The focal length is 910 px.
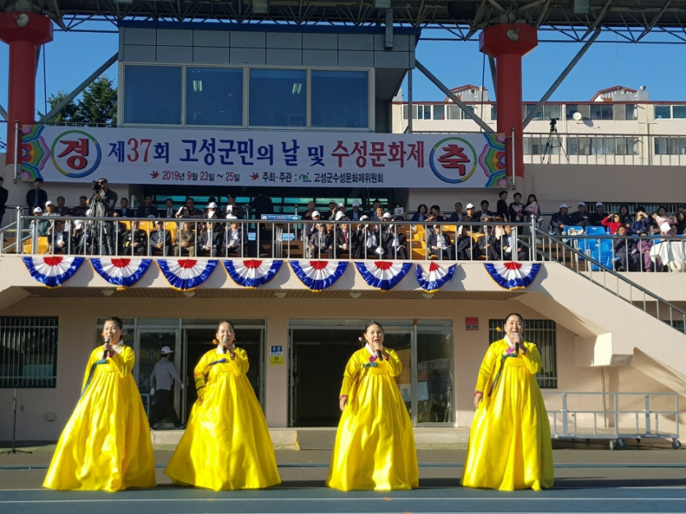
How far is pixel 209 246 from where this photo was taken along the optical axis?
1596 cm

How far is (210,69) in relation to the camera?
70.2ft

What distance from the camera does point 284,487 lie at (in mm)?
9656

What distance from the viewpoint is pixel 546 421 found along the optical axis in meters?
9.61

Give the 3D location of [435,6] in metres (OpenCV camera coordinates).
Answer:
(2.25, -6.08, 21.94)

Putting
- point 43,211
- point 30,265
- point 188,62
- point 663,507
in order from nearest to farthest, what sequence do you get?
point 663,507 → point 30,265 → point 43,211 → point 188,62

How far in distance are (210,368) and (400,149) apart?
470 inches

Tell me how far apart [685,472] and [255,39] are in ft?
46.7

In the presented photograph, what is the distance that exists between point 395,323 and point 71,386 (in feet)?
21.4

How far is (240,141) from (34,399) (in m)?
7.14

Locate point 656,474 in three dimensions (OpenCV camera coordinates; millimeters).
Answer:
(3953, 2744, 11438)

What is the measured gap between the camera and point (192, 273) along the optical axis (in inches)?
613

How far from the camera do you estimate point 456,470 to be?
467 inches

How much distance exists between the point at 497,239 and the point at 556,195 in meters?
6.04

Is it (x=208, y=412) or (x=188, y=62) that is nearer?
(x=208, y=412)

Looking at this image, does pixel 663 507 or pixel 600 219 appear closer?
pixel 663 507

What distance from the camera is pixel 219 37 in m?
21.5

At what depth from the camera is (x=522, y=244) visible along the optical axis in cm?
1650

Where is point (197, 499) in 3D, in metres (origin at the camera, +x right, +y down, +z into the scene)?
(-1.38, 2.31, 8.61)

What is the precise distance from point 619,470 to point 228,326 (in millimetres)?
5682

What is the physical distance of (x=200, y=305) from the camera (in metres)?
18.1

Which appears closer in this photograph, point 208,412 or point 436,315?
point 208,412

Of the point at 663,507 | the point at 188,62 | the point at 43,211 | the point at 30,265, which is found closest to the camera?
the point at 663,507
